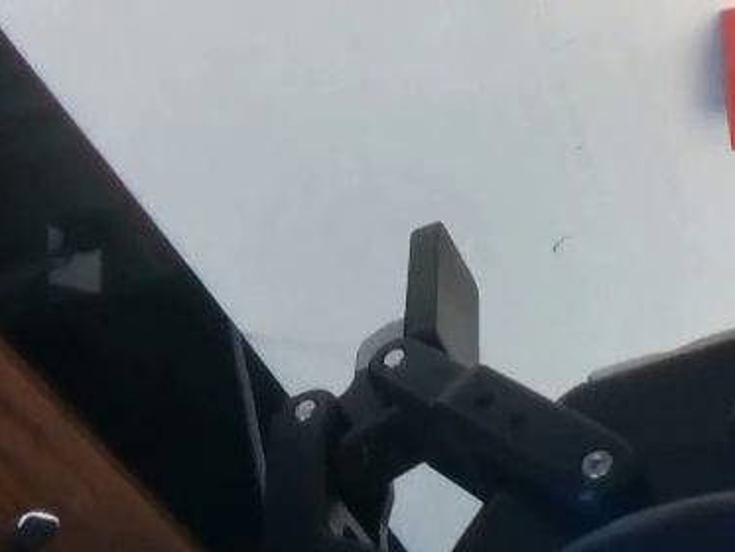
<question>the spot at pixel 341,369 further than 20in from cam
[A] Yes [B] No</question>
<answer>A</answer>
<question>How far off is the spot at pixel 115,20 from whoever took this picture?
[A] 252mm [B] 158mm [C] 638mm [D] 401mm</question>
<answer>C</answer>
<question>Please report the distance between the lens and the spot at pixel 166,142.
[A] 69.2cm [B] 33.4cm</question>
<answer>A</answer>
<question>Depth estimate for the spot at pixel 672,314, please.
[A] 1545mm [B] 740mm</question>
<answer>B</answer>
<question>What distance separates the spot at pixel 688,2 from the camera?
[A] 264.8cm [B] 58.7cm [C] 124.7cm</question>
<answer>B</answer>
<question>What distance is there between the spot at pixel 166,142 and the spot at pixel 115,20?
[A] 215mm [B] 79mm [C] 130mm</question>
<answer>B</answer>
